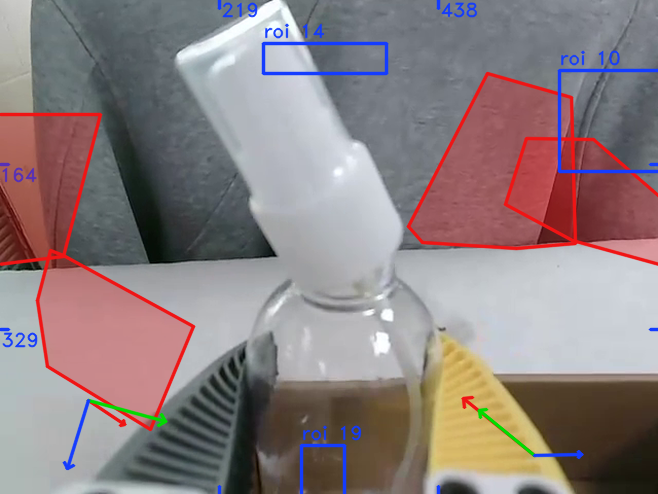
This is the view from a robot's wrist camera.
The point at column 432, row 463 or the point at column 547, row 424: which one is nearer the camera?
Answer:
the point at column 432, row 463
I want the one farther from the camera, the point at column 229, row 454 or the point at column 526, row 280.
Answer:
the point at column 526, row 280
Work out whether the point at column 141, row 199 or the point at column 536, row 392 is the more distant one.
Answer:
the point at column 141, row 199
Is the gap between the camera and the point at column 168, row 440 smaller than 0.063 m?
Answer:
no
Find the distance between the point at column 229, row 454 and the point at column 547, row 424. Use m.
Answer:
0.13 m
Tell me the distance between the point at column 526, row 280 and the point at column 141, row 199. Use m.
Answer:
0.28 m
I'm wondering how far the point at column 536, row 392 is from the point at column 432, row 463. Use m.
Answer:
0.10 m
